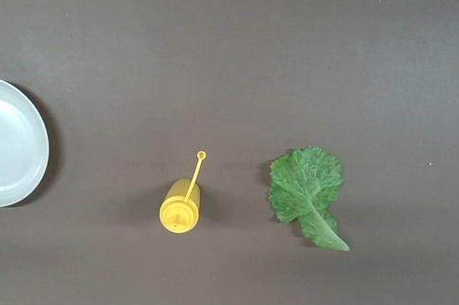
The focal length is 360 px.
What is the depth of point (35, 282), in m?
0.62
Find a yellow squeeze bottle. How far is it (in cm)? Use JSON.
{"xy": [179, 212], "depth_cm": 42.6}
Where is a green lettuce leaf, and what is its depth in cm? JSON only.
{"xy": [308, 181], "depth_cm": 54.1}
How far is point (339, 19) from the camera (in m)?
0.51
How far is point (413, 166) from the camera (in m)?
0.55
